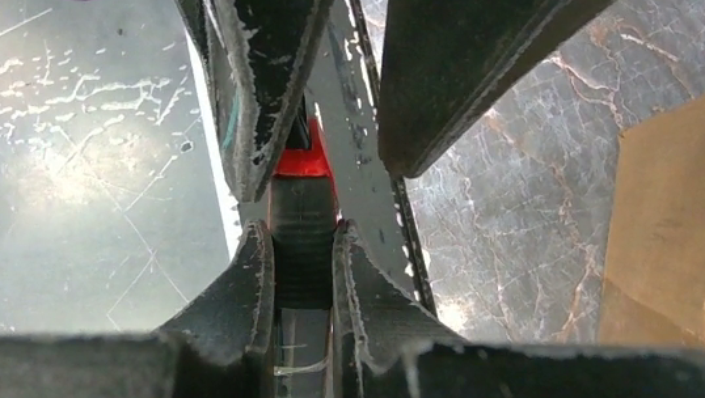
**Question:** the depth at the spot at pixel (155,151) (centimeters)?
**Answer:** 42.4 centimeters

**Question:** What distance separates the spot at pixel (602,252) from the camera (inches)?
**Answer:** 13.6 inches

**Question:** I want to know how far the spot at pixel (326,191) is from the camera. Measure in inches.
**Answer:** 5.0 inches

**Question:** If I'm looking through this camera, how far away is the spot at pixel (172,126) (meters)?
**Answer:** 0.420 meters

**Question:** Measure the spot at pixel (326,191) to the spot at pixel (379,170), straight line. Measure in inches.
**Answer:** 10.1 inches

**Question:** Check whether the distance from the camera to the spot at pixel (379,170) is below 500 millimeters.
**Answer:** yes

